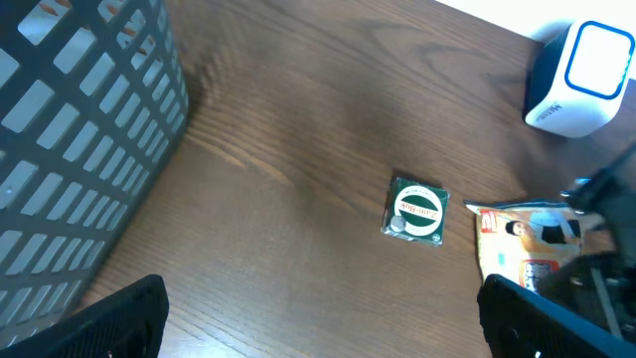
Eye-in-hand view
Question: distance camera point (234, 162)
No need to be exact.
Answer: 0.38 meters

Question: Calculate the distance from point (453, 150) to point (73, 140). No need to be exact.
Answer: 0.39 meters

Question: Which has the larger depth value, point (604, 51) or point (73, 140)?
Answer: point (604, 51)

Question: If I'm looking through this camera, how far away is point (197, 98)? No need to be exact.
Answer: 0.40 meters

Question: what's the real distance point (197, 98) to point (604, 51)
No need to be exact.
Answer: 0.50 meters

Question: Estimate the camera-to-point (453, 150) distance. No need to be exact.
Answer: 0.41 meters

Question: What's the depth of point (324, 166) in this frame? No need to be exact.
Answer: 0.39 meters

